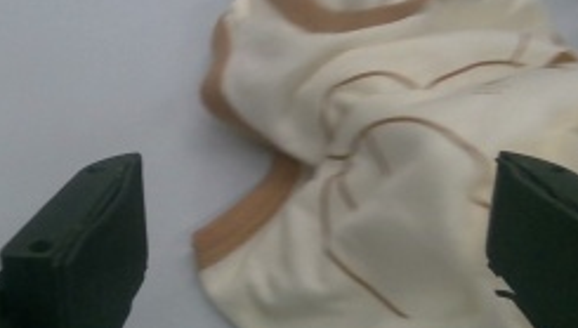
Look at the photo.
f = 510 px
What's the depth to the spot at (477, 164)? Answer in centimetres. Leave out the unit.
12.4
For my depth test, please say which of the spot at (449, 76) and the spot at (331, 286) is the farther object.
spot at (449, 76)
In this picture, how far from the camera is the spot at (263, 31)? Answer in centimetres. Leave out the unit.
18.6
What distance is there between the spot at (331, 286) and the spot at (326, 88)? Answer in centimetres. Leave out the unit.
6.4
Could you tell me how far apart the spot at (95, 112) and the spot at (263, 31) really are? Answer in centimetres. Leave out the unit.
7.1
